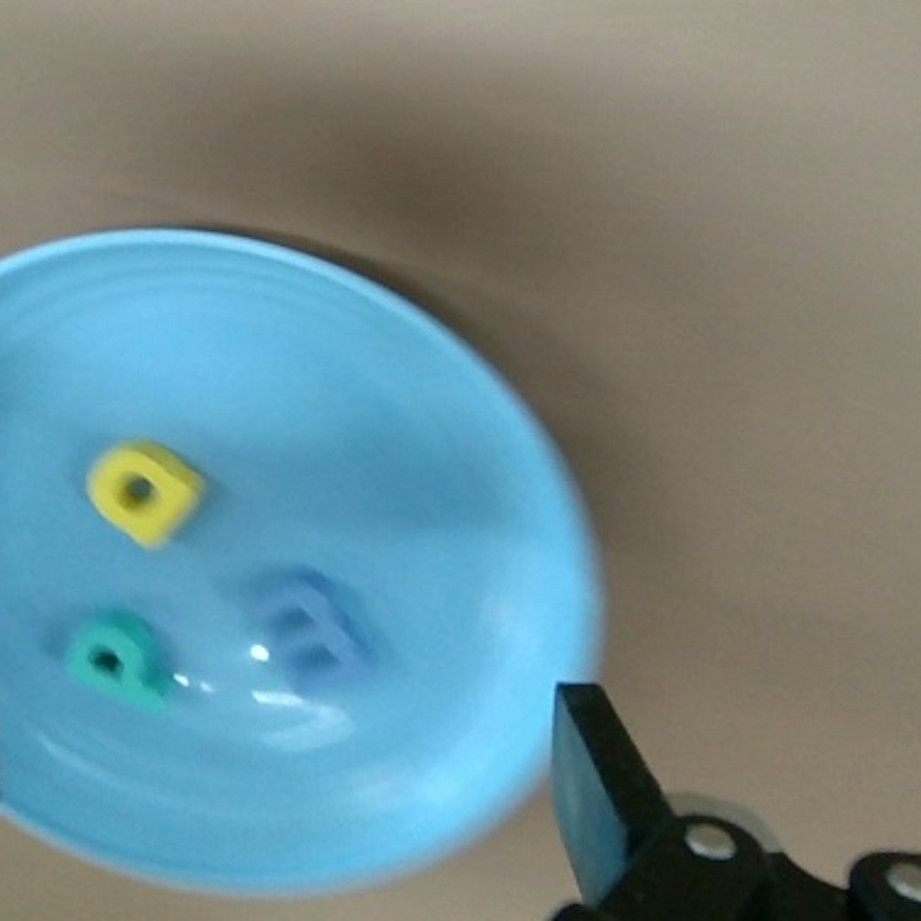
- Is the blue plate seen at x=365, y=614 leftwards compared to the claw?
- no
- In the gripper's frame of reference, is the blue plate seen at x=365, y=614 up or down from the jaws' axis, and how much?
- The gripper should go 0.021m down.
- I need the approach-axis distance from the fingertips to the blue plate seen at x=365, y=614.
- That'd be 0.097m.
